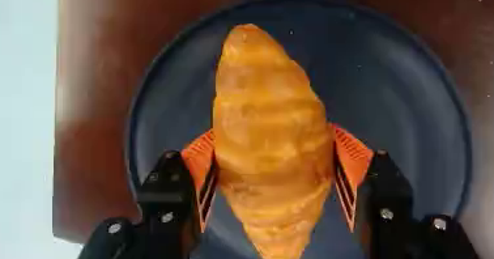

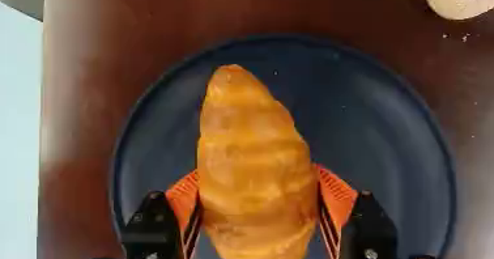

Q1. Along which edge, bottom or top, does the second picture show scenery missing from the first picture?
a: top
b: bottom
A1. a: top

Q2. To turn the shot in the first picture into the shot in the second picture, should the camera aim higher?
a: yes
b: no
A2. a: yes

